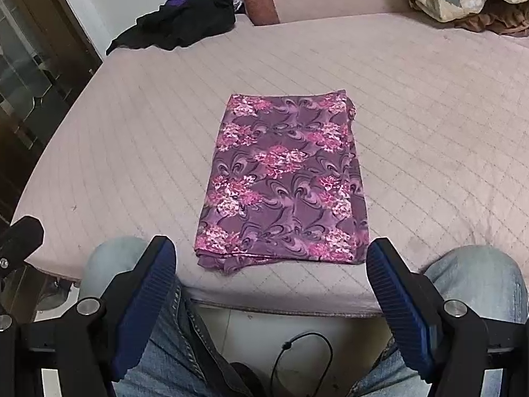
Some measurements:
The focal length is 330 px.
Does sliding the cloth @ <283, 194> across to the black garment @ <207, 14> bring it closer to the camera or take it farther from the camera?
farther
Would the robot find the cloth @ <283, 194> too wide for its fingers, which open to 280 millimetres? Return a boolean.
false
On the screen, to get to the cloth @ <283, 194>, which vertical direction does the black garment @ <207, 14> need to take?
down
